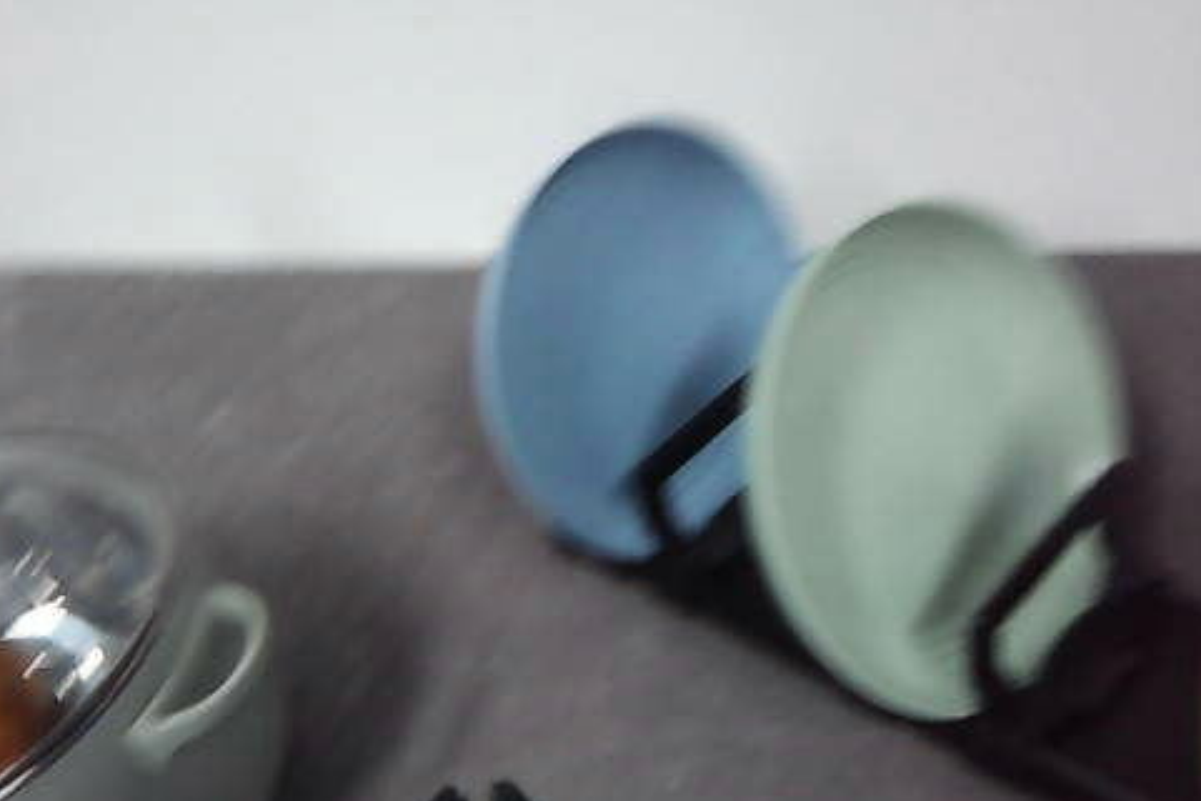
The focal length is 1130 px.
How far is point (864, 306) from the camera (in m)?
0.440
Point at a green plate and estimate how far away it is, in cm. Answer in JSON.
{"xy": [934, 394], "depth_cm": 46.9}
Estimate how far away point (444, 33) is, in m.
0.743
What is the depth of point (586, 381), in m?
0.531
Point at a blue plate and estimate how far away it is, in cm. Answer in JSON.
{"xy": [634, 286], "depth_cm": 53.8}
